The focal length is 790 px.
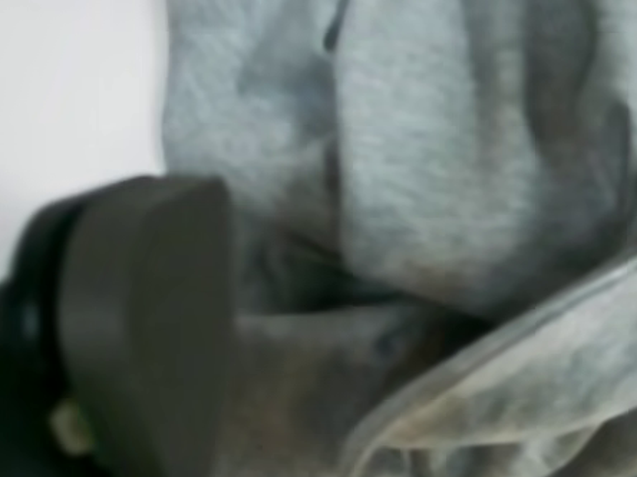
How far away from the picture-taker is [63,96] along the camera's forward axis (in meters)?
0.248

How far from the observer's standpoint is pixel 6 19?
0.257 m

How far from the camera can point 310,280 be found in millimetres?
177

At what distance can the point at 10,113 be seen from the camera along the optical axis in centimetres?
24.8

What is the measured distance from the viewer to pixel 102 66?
249 millimetres
